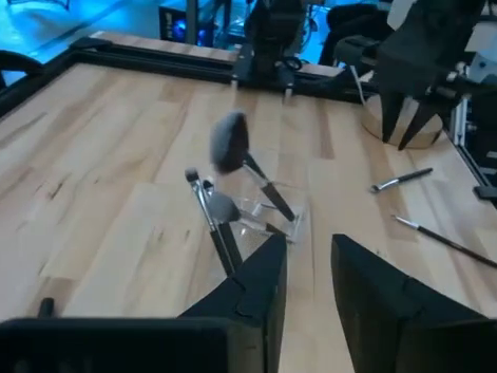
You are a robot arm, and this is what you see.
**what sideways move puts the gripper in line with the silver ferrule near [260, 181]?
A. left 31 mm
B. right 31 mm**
A

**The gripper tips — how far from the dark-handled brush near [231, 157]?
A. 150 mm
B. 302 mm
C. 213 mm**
C

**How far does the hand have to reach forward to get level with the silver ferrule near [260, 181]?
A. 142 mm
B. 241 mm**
B

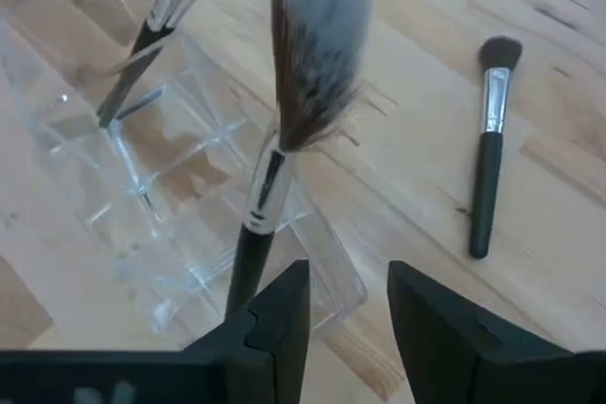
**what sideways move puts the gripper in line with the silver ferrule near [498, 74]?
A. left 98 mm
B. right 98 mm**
B

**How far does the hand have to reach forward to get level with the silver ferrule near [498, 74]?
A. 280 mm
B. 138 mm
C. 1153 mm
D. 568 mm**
B

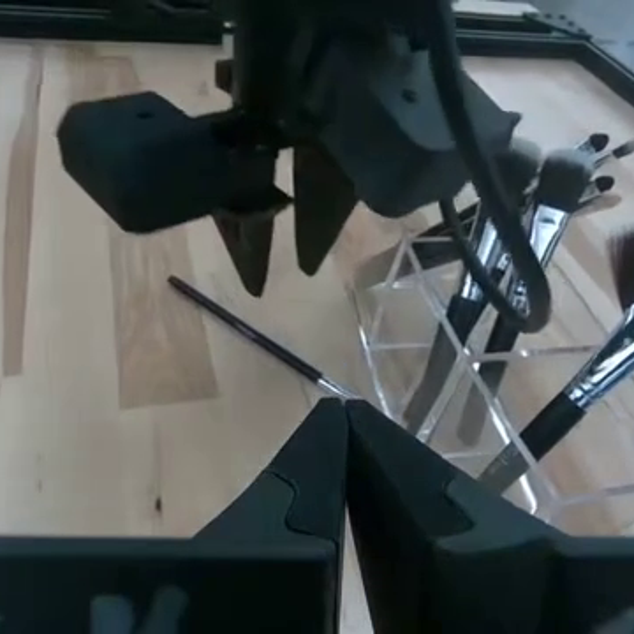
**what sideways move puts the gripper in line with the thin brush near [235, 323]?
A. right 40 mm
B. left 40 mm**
B

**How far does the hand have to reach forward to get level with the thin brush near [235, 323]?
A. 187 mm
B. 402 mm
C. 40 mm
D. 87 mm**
A

